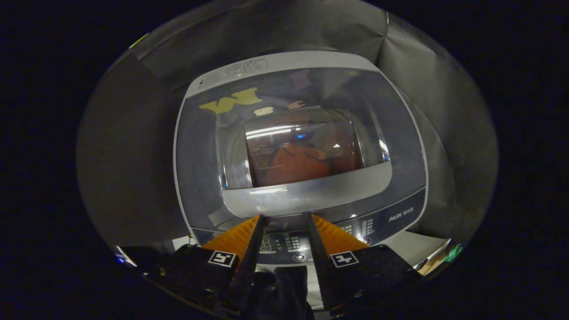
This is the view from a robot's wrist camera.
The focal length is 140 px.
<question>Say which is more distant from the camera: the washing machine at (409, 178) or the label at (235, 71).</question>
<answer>The label</answer>
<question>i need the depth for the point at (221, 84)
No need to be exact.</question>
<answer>Roughly 168 mm</answer>
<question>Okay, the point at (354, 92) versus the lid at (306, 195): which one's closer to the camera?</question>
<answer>The lid at (306, 195)</answer>
